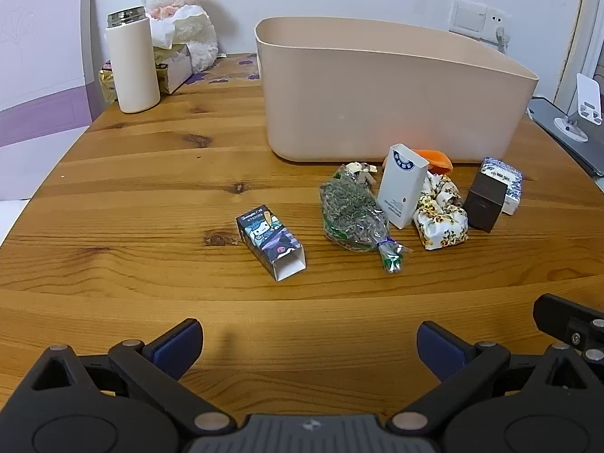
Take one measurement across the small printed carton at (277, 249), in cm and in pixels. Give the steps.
True span ~ 5.5 cm
Edges: (247, 212), (297, 273)
Span in the image = sqrt((297 - 247)**2 + (273 - 212)**2) = 79 px
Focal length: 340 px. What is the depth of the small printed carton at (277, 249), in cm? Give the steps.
Depth = focal length * true span / span in the image = 340 * 5.5 / 79 = 23.7 cm
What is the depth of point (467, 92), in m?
0.262
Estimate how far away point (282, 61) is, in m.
0.240
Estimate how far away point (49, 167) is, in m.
0.625
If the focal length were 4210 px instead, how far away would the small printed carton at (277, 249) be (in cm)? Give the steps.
Depth = focal length * true span / span in the image = 4210 * 5.5 / 79 = 293.1 cm
